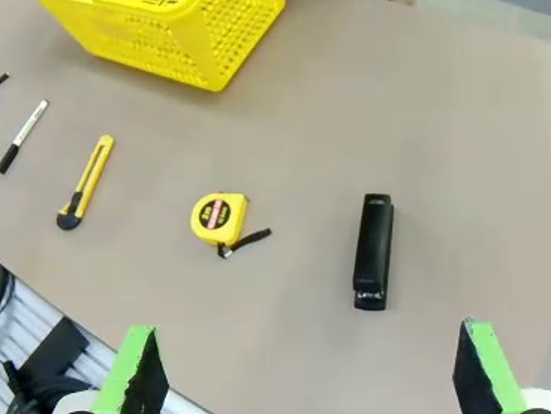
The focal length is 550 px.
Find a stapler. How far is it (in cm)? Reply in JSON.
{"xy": [375, 249], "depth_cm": 53.3}
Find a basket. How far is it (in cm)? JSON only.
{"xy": [177, 36], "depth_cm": 61.0}
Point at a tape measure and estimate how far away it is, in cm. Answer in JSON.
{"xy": [217, 219], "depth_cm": 61.0}
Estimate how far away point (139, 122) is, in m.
0.736
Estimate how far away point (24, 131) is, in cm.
77.4
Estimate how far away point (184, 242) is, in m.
0.623
